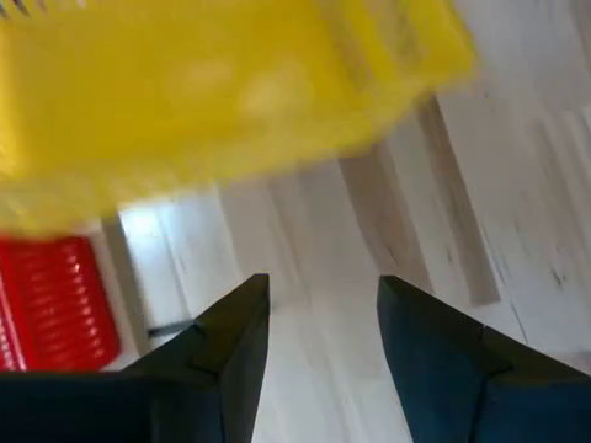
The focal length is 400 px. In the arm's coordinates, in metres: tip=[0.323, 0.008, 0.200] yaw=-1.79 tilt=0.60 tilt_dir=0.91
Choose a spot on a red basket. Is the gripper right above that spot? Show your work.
Red basket: at (9, 305)
Going straight down, the gripper lands at: (465, 225)
Gap right in the picture ≈ -0.195 m
Gap up in the picture ≈ -0.035 m
Picture right, in the arm's axes = (cos(yaw), sin(yaw)) = (cos(-1.79), sin(-1.79)) = (-0.217, -0.976)
Picture up, in the arm's axes = (-sin(yaw), cos(yaw)) = (0.976, -0.217)
Move = gap right * picture right + gap up * picture up = -0.195 * (-0.217, -0.976) + (-0.035) * (0.976, -0.217) = (0.008, 0.198) m
Target = tip + move = (0.323, 0.008) + (0.008, 0.198) = (0.331, 0.206) m
Length of the move = sqrt(0.008^2 + 0.198^2) = 0.198 m
Lined up (within 0.02 m)? 0.198 >= 0.02, so no
